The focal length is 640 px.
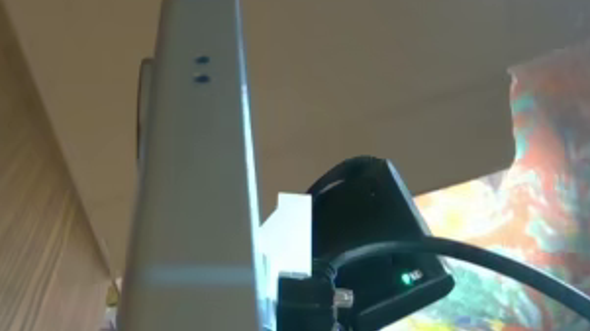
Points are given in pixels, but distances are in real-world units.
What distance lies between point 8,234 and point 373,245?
0.499m

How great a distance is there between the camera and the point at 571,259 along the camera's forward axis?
2.876 m

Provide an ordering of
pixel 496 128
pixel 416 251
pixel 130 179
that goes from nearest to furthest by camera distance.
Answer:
pixel 416 251
pixel 130 179
pixel 496 128

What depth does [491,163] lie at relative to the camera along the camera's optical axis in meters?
1.022

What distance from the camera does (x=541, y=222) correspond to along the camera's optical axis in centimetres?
278.8

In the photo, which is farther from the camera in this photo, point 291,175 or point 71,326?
point 291,175

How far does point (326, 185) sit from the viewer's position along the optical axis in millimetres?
281

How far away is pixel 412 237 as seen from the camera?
0.257m

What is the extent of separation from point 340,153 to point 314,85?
11.2 cm

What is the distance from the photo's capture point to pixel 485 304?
9.590ft

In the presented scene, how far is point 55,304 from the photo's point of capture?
71.0 cm

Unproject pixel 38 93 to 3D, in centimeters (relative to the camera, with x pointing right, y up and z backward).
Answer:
(-36.1, 10.4, -86.4)

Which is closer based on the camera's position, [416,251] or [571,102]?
[416,251]

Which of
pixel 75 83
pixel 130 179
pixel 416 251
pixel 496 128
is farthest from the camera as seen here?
pixel 496 128

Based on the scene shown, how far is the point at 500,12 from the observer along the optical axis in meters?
0.930

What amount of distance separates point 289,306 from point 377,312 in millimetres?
117

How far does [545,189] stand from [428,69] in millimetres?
1982

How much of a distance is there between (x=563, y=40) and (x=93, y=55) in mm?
648

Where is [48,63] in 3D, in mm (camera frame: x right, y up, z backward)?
(-341, 142, -854)

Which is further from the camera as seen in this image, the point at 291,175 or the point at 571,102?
the point at 571,102

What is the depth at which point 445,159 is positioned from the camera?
1003 millimetres

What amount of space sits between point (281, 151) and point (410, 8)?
25.7 cm

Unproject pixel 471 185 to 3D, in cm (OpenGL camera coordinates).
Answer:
(69.0, -8.6, -269.2)
